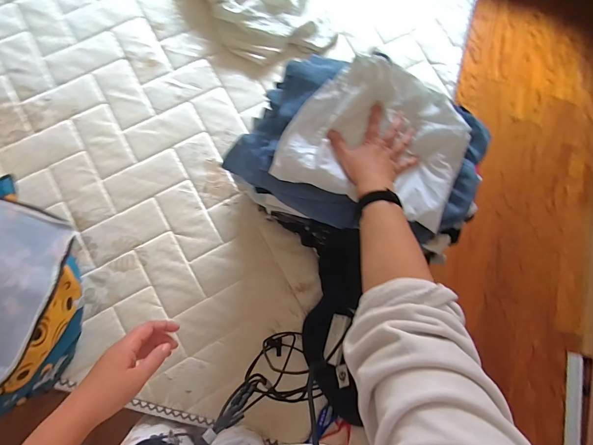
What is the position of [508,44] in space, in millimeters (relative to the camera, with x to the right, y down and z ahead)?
(1031, -864, 1644)

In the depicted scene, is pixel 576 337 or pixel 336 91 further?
pixel 576 337

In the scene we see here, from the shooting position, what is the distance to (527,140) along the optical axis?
1544 mm

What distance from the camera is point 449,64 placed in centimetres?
106.1

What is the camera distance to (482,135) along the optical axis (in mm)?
627

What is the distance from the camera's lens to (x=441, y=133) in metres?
0.586

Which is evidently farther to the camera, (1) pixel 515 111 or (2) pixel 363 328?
(1) pixel 515 111

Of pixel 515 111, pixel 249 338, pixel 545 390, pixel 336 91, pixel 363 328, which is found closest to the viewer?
pixel 363 328

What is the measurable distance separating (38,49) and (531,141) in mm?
1900

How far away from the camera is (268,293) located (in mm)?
907

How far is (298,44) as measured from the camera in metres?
1.013

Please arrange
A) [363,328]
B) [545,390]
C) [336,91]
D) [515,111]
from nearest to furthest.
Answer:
[363,328] < [336,91] < [545,390] < [515,111]

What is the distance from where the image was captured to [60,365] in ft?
2.498

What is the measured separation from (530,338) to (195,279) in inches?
54.61

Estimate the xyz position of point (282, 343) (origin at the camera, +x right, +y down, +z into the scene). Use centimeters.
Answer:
(-3.7, 30.8, 86.0)

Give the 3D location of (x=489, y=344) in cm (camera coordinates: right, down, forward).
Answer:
(79.5, 50.2, 138.9)

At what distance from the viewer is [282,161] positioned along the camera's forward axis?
0.569m

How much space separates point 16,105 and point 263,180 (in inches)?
31.06

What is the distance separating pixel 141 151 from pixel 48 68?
36.4 cm

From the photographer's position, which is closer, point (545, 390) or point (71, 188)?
point (71, 188)

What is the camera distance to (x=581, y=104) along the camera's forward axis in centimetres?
166.3

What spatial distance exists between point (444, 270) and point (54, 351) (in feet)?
4.545

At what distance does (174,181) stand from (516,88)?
63.32 inches
